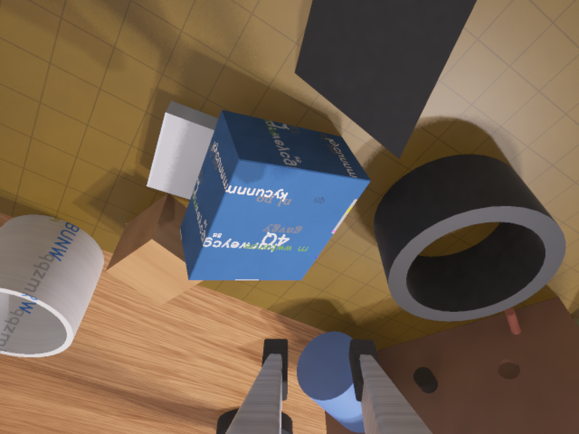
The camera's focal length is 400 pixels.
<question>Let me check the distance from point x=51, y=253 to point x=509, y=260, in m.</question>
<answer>0.283</answer>
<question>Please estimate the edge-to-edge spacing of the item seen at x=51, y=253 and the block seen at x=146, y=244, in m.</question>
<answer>0.028</answer>
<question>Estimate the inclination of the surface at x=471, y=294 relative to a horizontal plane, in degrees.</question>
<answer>90</answer>
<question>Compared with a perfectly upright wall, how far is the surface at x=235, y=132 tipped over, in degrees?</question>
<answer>0</answer>
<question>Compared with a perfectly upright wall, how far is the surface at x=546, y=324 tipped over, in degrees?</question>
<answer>0</answer>
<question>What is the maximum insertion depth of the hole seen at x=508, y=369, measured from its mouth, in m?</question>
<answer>0.005</answer>
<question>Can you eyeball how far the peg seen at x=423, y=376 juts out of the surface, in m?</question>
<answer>0.014</answer>
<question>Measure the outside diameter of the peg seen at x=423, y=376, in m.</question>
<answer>0.015</answer>
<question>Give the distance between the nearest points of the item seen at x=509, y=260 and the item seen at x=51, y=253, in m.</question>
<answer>0.187</answer>
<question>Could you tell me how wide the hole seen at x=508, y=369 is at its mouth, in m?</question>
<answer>0.016</answer>
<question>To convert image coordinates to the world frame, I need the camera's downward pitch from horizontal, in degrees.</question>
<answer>49</answer>
